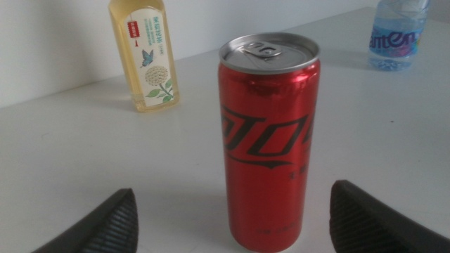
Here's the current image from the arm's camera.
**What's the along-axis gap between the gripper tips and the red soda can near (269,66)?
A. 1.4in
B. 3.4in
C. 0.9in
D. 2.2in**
D

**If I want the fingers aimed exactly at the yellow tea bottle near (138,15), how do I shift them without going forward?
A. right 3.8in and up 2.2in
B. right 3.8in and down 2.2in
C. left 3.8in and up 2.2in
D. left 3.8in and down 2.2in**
C

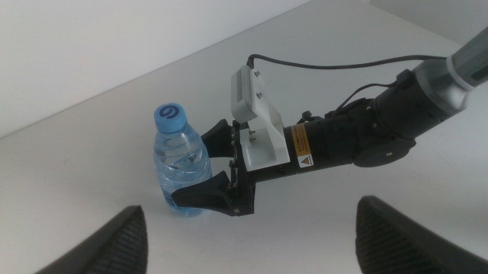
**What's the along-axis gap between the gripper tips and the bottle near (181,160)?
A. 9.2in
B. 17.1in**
A

